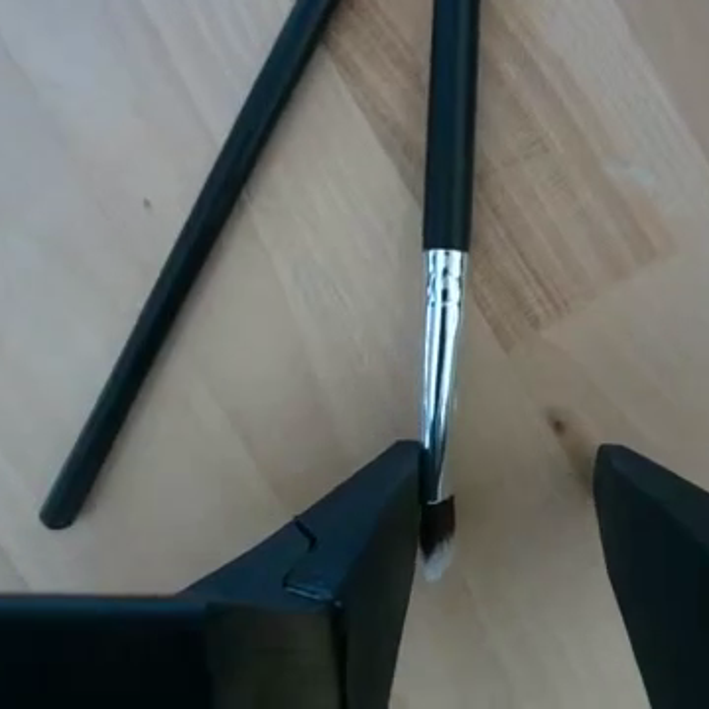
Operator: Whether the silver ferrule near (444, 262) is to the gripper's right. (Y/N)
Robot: N
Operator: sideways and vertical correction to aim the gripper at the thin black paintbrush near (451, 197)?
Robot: 0.01 metres left; 0.05 metres up
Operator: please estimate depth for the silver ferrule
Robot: roughly 0.09 metres
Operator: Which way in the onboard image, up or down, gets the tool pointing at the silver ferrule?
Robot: up
